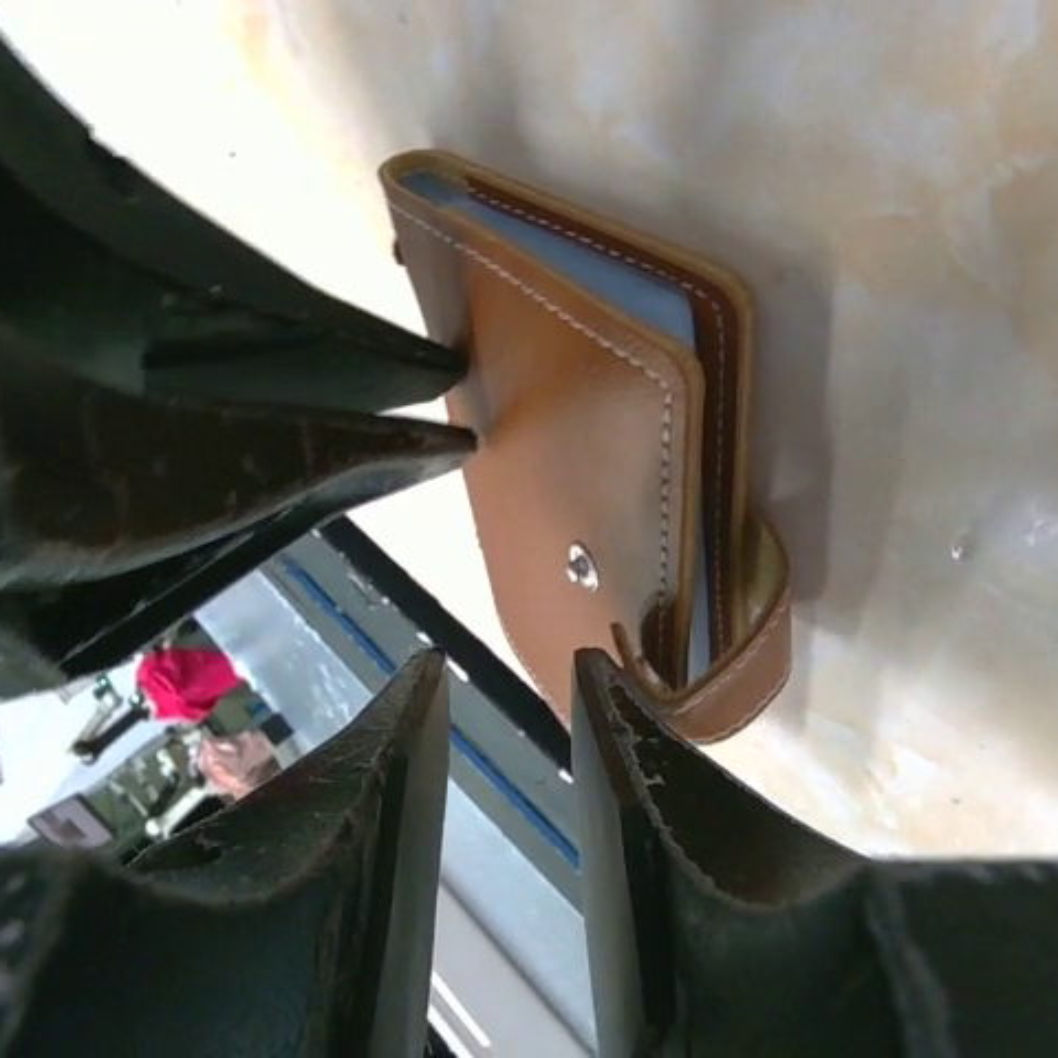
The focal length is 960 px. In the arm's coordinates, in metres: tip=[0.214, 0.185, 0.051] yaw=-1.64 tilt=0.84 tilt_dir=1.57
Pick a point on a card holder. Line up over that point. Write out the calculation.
Card holder: pixel (596, 320)
Where the gripper would land: (603, 594)
Gap right in the picture ≈ -0.010 m
Gap up in the picture ≈ 0.048 m
Picture right, in the arm's axes = (cos(yaw), sin(yaw)) = (cos(-1.64), sin(-1.64)) = (-0.069, -0.998)
Picture up, in the arm's axes = (-sin(yaw), cos(yaw)) = (0.998, -0.069)
Move = gap right × picture right + gap up × picture up = -0.010 × (-0.069, -0.998) + 0.048 × (0.998, -0.069) = (0.049, 0.007) m
New position = tip + move = (0.214, 0.185) + (0.049, 0.007) = (0.263, 0.192) m
Length of the move = √(0.049² + 0.007²) = 0.049 m
Lined up before moving (within 0.02 m)? 0.049 ≥ 0.02, so no
